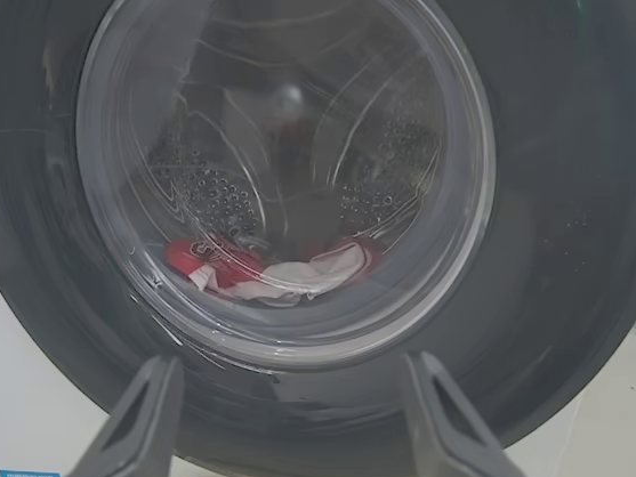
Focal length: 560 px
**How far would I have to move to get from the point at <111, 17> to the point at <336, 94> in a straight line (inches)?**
6.1 in

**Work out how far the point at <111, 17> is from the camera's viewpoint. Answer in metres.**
0.350 m

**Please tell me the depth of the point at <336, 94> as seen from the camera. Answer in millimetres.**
409 mm

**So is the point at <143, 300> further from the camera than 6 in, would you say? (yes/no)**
yes

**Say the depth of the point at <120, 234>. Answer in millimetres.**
394 mm

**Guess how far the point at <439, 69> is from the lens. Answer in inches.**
14.9 in

